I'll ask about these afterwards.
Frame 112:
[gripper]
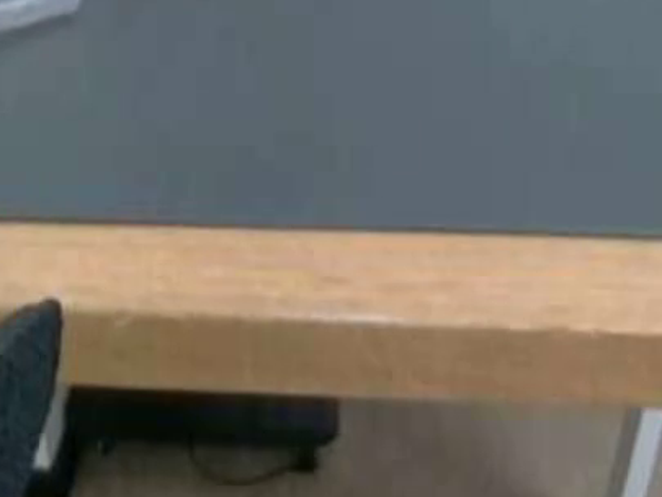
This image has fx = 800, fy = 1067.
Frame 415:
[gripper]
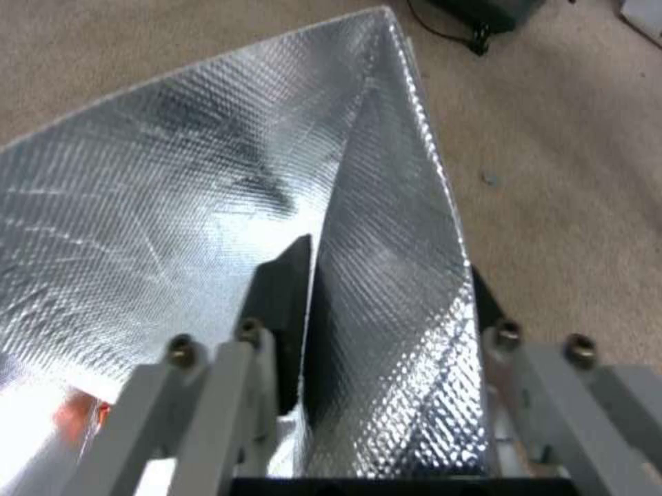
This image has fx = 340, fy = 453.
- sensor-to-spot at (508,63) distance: 68.5 centimetres
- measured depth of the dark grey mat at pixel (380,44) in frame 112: 34.4 centimetres
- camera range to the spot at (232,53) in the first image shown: 34.0 centimetres
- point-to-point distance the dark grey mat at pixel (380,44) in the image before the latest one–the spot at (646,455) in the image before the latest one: 76.5 centimetres
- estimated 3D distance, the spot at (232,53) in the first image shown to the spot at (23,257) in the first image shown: 13.5 centimetres
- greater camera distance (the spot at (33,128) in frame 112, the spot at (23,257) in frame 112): The spot at (33,128) in frame 112
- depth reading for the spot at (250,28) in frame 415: 60.7 centimetres
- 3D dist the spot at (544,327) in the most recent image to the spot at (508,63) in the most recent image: 47.3 centimetres
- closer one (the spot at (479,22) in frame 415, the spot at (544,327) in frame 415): The spot at (544,327) in frame 415
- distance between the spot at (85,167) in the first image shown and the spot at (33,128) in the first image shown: 3.5 centimetres
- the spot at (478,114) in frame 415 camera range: 58.2 centimetres
